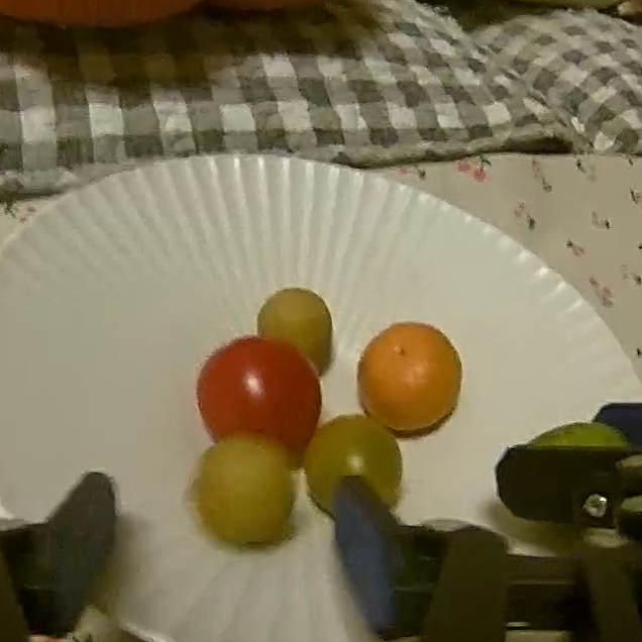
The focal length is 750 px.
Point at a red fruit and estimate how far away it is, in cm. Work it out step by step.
Pixel: (259, 385)
Opposite edges: (198, 378), (320, 410)
Apparent size = sqrt((320 - 198)^2 + (410 - 378)^2) = 126 px
Real size: about 3.7 cm
Depth = focal length * real size / apparent size = 750 * 3.7 / 126 = 22.0 cm
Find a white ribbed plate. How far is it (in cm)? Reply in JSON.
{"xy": [91, 325], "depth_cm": 23.2}
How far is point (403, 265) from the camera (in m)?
0.279
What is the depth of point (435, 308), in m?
0.270
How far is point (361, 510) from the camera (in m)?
0.129
